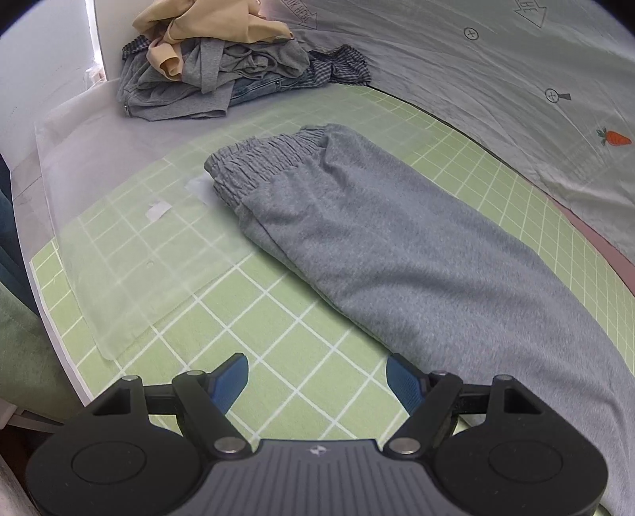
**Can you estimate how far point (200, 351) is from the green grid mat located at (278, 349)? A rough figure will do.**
6 centimetres

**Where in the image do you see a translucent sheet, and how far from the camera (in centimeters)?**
(131, 246), 26 centimetres

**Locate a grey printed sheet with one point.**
(496, 79)

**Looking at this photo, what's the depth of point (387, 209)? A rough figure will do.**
30 centimetres

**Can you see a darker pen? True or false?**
False

